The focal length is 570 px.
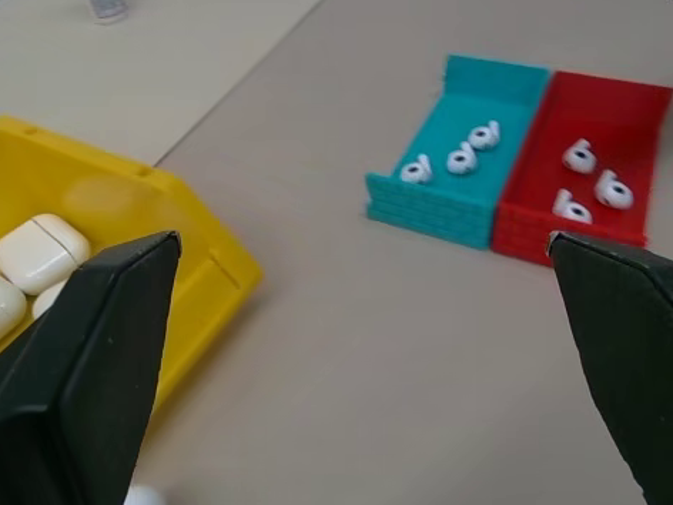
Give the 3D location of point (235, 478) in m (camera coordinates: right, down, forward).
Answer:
(-0.041, 0.092, 0.231)

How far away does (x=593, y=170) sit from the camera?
0.339m

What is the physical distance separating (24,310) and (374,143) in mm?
232

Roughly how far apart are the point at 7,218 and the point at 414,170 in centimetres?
24.2

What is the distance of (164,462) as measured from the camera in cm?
23.7

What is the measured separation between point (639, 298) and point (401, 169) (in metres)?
0.279

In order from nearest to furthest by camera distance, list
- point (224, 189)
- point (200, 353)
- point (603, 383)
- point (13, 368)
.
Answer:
1. point (13, 368)
2. point (603, 383)
3. point (200, 353)
4. point (224, 189)

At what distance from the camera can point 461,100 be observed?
1.318 ft

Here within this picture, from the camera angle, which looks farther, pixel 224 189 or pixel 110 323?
pixel 224 189

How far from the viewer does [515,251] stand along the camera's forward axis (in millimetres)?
297

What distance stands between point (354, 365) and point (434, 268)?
7.1 centimetres

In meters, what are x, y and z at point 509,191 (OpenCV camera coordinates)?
(0.094, -0.033, 0.309)

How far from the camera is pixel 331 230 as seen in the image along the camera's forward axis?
32.4 centimetres

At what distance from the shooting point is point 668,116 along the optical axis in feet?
1.229

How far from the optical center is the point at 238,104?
425 mm

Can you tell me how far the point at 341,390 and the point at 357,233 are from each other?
0.098 m

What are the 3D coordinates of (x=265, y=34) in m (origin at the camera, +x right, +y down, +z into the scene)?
(-0.065, -0.200, 0.505)

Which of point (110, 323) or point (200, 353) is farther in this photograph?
point (200, 353)

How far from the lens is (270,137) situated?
0.391m

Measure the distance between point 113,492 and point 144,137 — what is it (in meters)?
0.368

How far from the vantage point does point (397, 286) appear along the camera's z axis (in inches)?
11.57

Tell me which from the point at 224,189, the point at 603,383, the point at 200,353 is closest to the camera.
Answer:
the point at 603,383

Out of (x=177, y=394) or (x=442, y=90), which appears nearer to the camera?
(x=177, y=394)
